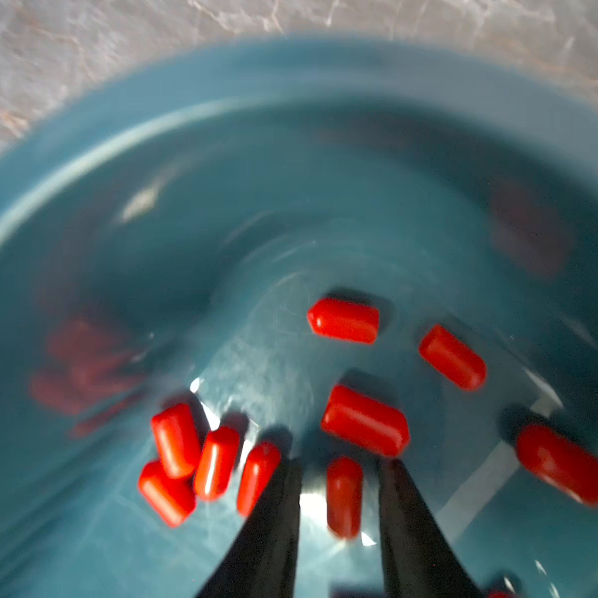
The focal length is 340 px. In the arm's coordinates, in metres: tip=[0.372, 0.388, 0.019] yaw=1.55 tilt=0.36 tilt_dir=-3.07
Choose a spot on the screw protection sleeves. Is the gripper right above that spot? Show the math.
Screw protection sleeves: pixel (367, 420)
Going straight down, the gripper lands at: (337, 484)
Error right in the picture ≈ 0.008 m
Error up in the picture ≈ 0.019 m
Picture right, in the arm's axes = (cos(yaw), sin(yaw)) = (cos(1.55), sin(1.55)) = (0.021, 1.000)
Picture up, in the arm's axes = (-sin(yaw), cos(yaw)) = (-1.000, 0.021)
Move = error right × picture right + error up × picture up = 0.008 × (0.021, 1.000) + 0.019 × (-1.000, 0.021) = (-0.019, 0.008) m
Goal = tip + move = (0.372, 0.388) + (-0.019, 0.008) = (0.353, 0.396) m
Distance to move = √((-0.019)² + 0.008²) = 0.021 m
Lined up (within 0.02 m)? 0.021 ≥ 0.02, so no
